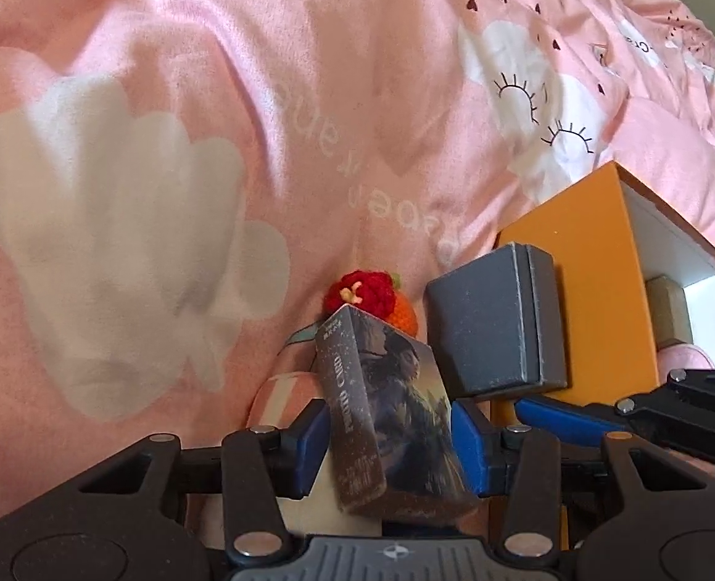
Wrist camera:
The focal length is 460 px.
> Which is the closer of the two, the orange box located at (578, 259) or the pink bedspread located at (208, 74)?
the pink bedspread
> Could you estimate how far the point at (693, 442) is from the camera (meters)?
about 0.125 meters
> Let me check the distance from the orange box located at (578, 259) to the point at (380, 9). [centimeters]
about 18.8 centimeters
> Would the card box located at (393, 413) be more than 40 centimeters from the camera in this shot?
no
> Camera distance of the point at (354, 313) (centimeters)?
about 19.3 centimeters
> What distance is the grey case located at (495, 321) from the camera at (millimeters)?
about 218 millimeters
